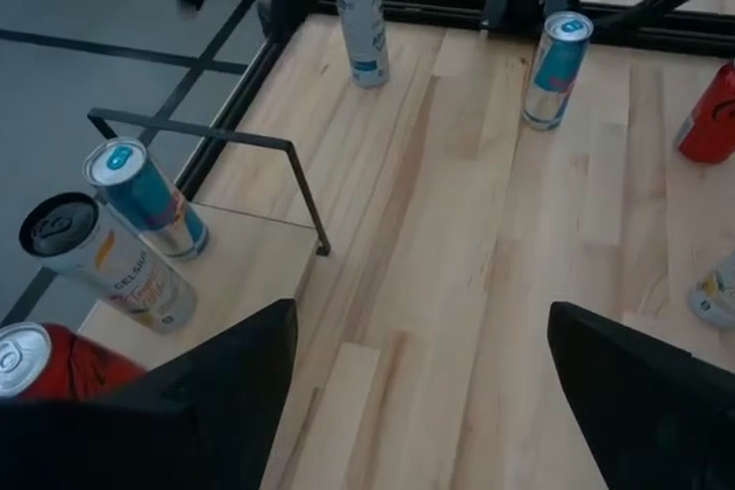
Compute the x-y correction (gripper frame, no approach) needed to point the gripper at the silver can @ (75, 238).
left by 23.4 centimeters, down by 4.2 centimeters

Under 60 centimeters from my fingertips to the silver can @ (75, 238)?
yep

